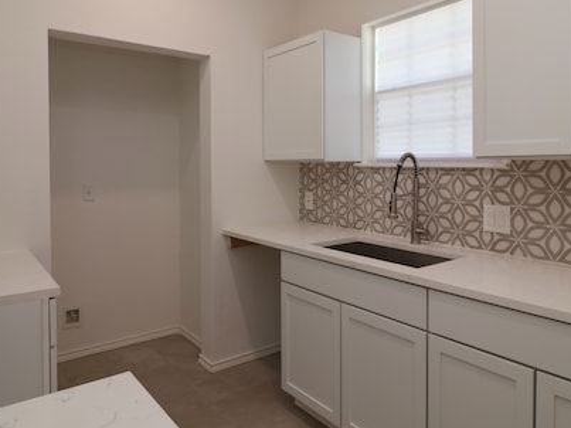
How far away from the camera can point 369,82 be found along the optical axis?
270cm

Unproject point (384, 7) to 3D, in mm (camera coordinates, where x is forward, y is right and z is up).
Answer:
(2543, 583, 1213)

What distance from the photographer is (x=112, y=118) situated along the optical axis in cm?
316

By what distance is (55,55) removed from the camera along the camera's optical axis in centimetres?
289

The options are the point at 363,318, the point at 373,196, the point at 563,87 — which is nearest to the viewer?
the point at 563,87

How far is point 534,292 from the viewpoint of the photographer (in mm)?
1459

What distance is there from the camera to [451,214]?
2.25m

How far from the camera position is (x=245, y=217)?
3029 millimetres

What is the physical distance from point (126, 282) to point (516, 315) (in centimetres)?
271

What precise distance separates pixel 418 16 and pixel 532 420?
6.50 ft

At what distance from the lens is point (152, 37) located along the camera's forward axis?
2.54m

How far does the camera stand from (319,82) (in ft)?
8.30

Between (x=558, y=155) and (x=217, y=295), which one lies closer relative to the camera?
(x=558, y=155)

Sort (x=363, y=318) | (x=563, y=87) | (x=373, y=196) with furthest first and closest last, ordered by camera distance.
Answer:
1. (x=373, y=196)
2. (x=363, y=318)
3. (x=563, y=87)

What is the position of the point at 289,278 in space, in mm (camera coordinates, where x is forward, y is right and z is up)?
(2373, 22, -337)

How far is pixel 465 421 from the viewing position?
158 centimetres

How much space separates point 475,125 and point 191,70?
2126 millimetres

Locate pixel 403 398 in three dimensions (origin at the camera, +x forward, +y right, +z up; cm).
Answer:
(181, 47, -73)

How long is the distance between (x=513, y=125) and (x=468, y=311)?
2.39 ft

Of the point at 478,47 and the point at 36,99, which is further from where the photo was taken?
the point at 36,99

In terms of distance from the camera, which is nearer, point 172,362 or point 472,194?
point 472,194

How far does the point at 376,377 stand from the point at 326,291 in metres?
0.43

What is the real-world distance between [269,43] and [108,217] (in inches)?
67.0
